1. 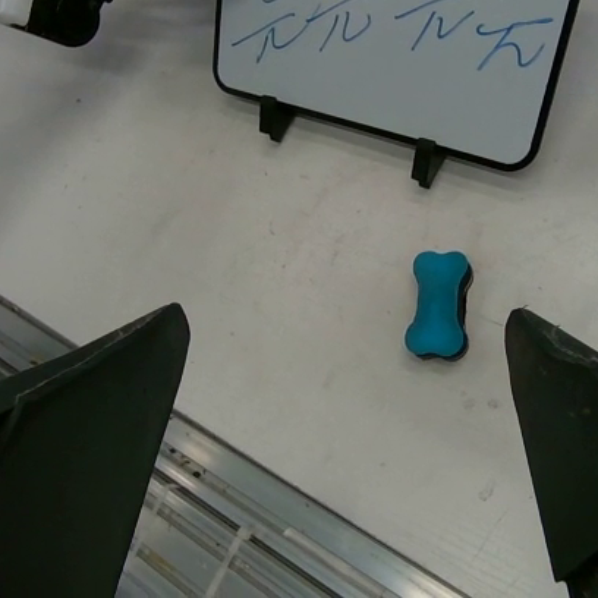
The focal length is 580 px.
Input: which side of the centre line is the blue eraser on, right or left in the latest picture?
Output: right
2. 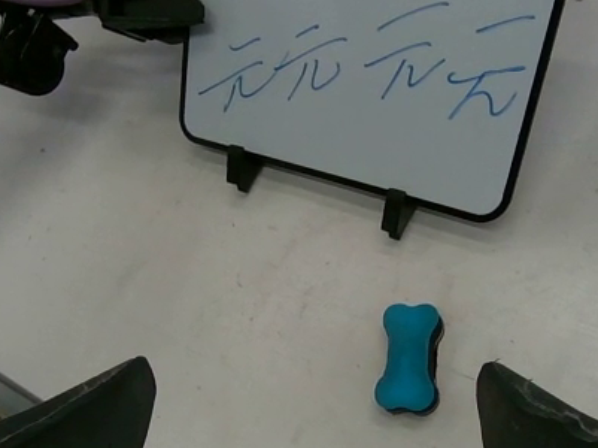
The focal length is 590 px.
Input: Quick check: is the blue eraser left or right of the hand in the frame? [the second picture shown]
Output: right
